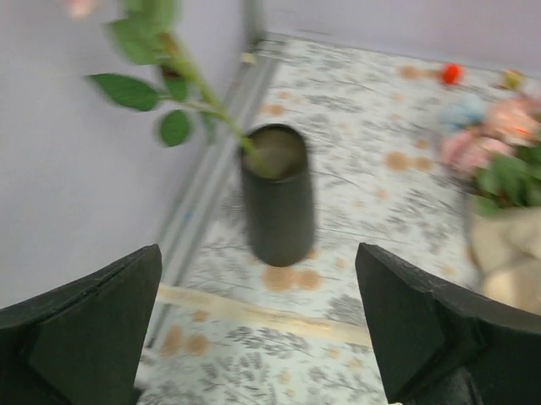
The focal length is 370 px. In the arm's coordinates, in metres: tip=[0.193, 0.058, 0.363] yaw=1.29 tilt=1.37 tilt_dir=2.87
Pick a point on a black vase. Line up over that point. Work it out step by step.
Black vase: pixel (279, 196)
Going straight down, the gripper lands at: (283, 354)
Offset right in the image: about 0.005 m
Offset up in the image: about 0.122 m
Image right, in the arm's axes = (cos(yaw), sin(yaw)) = (cos(1.29), sin(1.29)) = (0.277, 0.961)
Image up, in the arm's axes = (-sin(yaw), cos(yaw)) = (-0.961, 0.277)
Move = offset right * image right + offset up * image up = 0.005 * (0.277, 0.961) + 0.122 * (-0.961, 0.277) = (-0.116, 0.039) m
Goal = tip + move = (0.193, 0.058) + (-0.116, 0.039) = (0.077, 0.097) m
Length of the move = sqrt((-0.116)^2 + 0.039^2) = 0.122 m
Lined up to begin with (within 0.02 m)? 0.122 >= 0.02, so no
